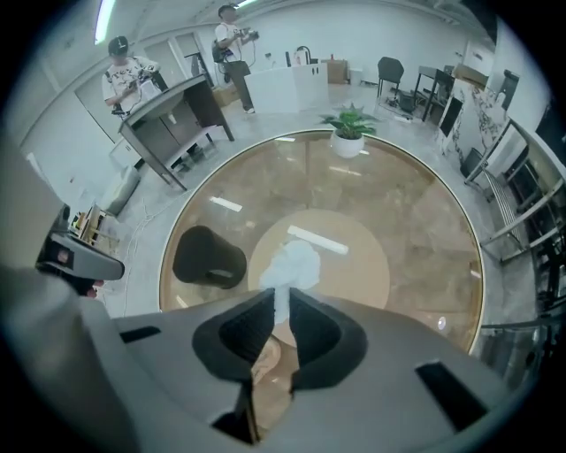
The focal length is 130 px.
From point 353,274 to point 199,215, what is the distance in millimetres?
443

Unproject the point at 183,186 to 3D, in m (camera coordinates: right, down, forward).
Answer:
(-0.834, -0.322, 0.954)

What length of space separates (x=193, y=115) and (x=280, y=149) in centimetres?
154.7

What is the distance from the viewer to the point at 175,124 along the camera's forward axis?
93.1 cm

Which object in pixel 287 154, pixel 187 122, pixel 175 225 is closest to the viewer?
pixel 175 225

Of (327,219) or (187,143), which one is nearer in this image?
(327,219)

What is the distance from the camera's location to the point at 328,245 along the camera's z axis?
1.366 feet

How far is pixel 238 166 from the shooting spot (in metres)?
0.302

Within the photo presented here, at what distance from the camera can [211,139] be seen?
4.509ft

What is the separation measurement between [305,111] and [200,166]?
4.475 feet

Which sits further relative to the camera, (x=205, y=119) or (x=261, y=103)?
(x=261, y=103)

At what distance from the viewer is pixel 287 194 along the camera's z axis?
0.414 metres

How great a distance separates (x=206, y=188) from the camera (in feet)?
0.892

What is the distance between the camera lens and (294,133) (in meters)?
0.292

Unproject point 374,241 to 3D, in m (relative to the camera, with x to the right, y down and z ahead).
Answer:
(0.294, 0.056, 0.376)

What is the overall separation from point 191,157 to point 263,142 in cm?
155.0

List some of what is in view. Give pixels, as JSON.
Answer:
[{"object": "tissue", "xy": [290, 264]}]

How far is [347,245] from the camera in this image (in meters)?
0.402
